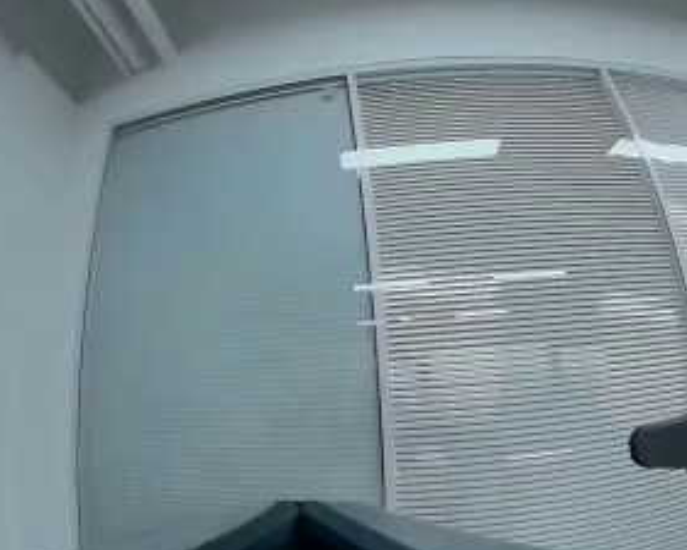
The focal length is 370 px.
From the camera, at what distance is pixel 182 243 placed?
1302 mm

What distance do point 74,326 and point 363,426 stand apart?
3.740ft

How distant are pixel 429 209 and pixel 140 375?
45.98 inches

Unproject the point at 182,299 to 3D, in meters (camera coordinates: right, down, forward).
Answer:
(-0.571, 0.079, 1.222)

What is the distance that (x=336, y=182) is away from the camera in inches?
52.94

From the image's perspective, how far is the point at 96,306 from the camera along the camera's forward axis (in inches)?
48.70

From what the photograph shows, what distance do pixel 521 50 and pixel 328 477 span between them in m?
1.969

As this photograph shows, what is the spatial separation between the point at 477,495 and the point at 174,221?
55.92 inches

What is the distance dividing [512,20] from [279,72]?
119.4cm

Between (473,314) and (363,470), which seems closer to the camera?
(363,470)

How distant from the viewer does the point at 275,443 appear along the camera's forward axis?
103.6 cm

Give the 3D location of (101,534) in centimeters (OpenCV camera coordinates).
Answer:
(-84.3, 90.8, 93.3)

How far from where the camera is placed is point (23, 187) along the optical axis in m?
1.174

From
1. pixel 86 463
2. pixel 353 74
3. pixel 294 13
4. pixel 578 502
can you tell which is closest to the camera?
pixel 578 502

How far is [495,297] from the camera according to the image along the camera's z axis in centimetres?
115.8

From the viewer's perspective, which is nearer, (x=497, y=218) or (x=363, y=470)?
(x=363, y=470)

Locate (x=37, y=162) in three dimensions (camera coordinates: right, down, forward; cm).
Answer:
(-130.1, -53.3, 126.7)

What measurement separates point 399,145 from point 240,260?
731 millimetres

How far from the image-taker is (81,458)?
1031mm

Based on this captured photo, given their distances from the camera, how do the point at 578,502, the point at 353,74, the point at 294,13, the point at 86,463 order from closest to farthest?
the point at 578,502 < the point at 86,463 < the point at 353,74 < the point at 294,13

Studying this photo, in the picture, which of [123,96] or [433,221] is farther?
[123,96]

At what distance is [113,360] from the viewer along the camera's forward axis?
115.7 centimetres

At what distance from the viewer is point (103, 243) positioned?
1334 mm
